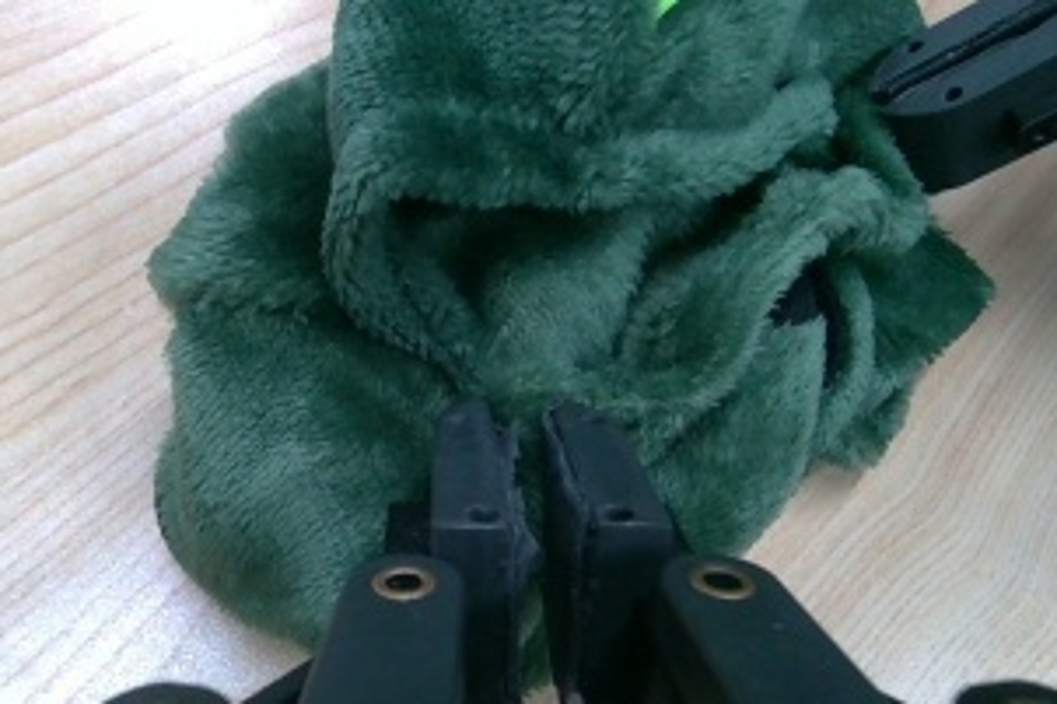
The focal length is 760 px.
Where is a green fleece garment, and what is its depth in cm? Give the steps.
Pixel: (519, 281)
Edges: (168, 357), (920, 195)
Apparent span = √((920 − 168)² + (357 − 195)²) = 769 px
Real span ≈ 13.5 cm
Depth = focal length × real span ÷ apparent span = 760 × 13.5 ÷ 769 = 13.3 cm
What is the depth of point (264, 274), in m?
0.114
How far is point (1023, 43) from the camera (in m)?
0.135
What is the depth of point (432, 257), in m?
0.124
